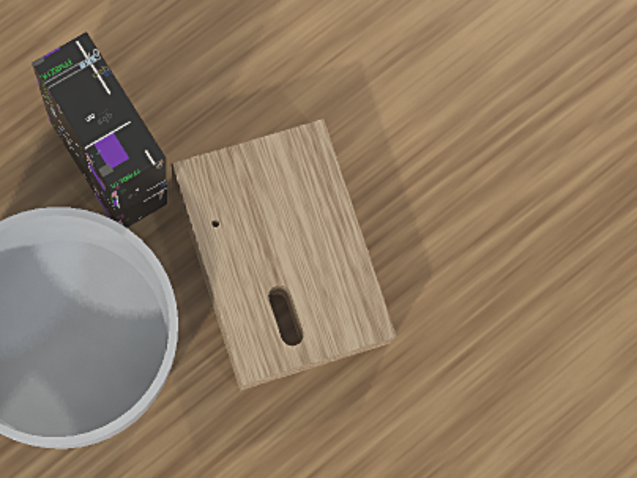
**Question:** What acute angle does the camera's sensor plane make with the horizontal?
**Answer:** about 13°

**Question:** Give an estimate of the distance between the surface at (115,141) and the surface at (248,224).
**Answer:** about 0.101 meters

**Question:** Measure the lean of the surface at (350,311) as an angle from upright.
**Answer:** about 90°

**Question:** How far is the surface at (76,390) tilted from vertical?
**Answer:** about 90°

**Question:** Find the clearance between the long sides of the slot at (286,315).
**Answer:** about 0.012 meters

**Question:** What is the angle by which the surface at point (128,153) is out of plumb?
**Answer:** about 90°

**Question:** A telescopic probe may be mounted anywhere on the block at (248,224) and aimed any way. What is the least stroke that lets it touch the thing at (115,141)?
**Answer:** about 0.007 meters

